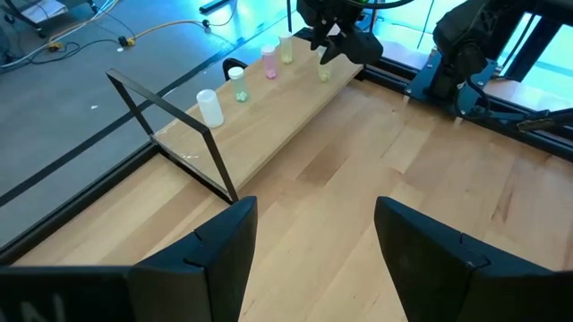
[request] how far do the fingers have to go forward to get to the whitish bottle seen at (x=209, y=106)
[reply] About 383 millimetres.
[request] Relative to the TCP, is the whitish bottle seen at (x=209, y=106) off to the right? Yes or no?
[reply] No.
